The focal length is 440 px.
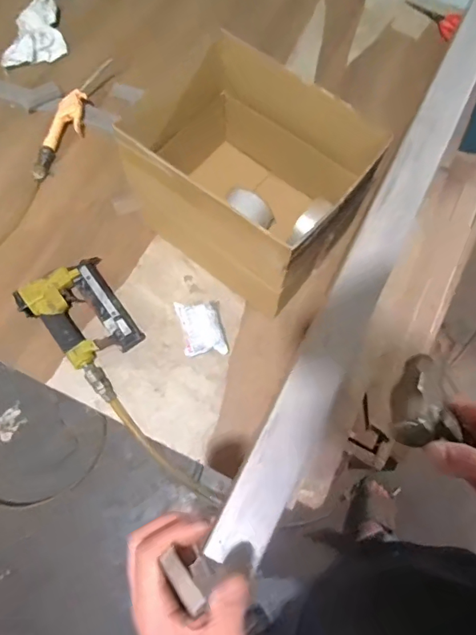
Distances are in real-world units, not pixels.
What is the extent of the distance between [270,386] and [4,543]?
92.2 cm

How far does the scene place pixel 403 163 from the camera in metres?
0.432

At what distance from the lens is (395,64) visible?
0.910 meters

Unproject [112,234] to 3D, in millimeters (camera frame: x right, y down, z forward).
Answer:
(-246, -162, 870)

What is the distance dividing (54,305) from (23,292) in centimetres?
5.2

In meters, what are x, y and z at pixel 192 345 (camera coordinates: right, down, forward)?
(-0.074, 0.046, 0.723)

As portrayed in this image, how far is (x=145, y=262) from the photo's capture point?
2.646 ft

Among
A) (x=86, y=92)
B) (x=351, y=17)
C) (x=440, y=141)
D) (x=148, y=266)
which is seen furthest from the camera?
(x=351, y=17)

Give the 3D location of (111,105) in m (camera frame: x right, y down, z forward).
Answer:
(-0.252, -0.419, 0.881)

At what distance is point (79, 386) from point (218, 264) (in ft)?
1.036

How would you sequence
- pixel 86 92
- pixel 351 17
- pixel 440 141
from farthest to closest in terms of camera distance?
pixel 351 17, pixel 86 92, pixel 440 141

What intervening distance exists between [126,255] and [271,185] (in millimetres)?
310

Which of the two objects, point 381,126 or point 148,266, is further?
point 148,266

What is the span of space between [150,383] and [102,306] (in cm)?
15.6

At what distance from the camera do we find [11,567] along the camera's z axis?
114.6cm

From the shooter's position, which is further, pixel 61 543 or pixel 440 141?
pixel 61 543

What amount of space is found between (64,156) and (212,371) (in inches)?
20.08

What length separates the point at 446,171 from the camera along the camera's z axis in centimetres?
88.7

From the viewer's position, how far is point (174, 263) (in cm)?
79.7

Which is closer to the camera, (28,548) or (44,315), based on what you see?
(44,315)

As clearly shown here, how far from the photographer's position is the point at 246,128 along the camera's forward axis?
867 millimetres

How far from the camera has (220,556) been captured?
317 millimetres

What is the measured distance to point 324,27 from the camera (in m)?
1.001
